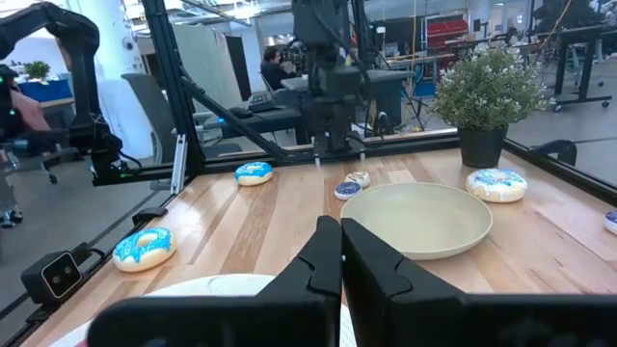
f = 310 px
Q1. distance camera the surface at (x=291, y=118)
A1. 114.4 centimetres

Q2. How far off is the surface at (x=76, y=225) from the surface at (x=598, y=31)?
A2. 570.4 centimetres

Q3. Estimate the distance from the camera to the surface at (x=458, y=84).
A3. 55.9 centimetres

Q4. How far is the surface at (x=76, y=225) from where the picture was taken?
A4. 232.4 centimetres

